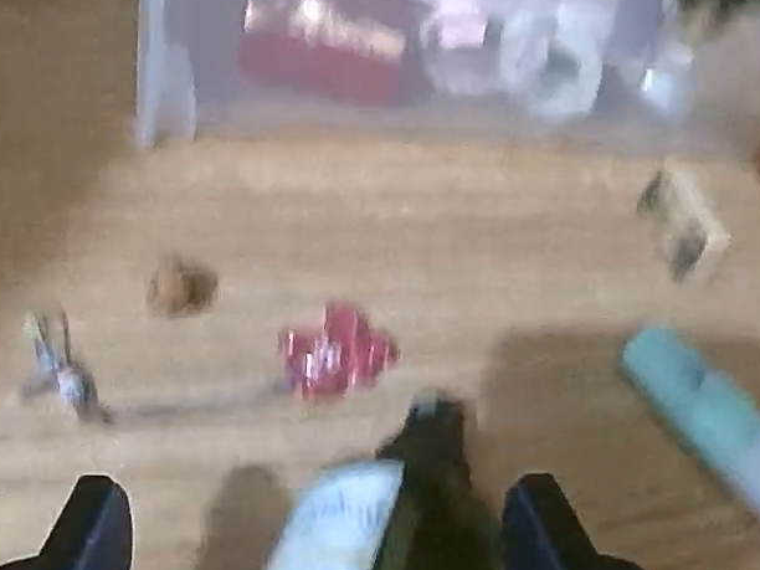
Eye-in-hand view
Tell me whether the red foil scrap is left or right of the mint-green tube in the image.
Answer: left
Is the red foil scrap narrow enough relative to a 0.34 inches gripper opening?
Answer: no
